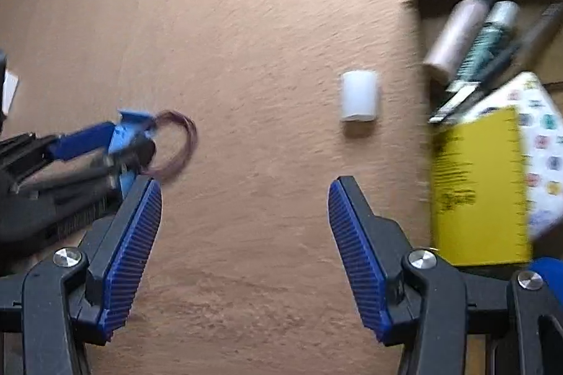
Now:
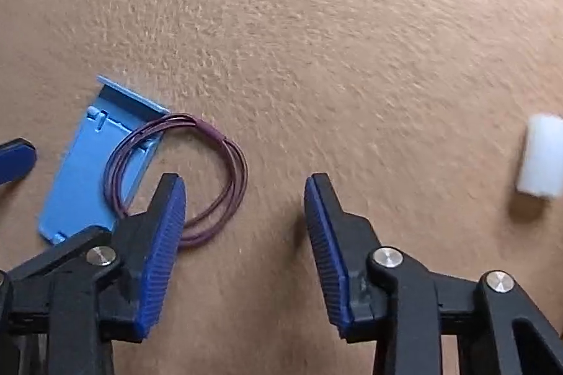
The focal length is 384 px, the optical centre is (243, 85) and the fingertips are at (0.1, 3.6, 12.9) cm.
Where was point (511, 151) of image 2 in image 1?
[338, 100]
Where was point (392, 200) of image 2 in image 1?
[269, 146]
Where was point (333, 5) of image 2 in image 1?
[227, 57]
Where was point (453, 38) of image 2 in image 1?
[292, 52]
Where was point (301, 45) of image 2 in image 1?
[214, 82]
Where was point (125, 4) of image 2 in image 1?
[125, 88]
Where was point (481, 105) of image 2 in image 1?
[313, 81]
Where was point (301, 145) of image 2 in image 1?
[218, 132]
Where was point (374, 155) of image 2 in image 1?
[255, 126]
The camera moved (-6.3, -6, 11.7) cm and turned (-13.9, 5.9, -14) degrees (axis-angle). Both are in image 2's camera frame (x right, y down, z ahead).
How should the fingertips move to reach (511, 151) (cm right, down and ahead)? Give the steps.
Match in image 1: (338, 100)
Lens distortion: too large to triangulate
Estimated depth ~ 11.7 cm
Right of the camera ~ 10.1 cm
Down from the camera ~ 2.5 cm
Offset = (right, down, depth) - fingertips = (10.1, 2.5, 11.7) - (0.1, 3.6, 12.9) = (10.0, -1.1, -1.2) cm
Is that point where the fingertips would close? no
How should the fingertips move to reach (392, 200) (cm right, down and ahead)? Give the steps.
Match in image 1: (269, 146)
Lens distortion: too large to triangulate
Estimated depth ~ 12.4 cm
Right of the camera ~ 5.3 cm
Down from the camera ~ 4.1 cm
Offset = (right, down, depth) - fingertips = (5.3, 4.1, 12.4) - (0.1, 3.6, 12.9) = (5.2, 0.5, -0.5) cm
Is that point where the fingertips would close? no
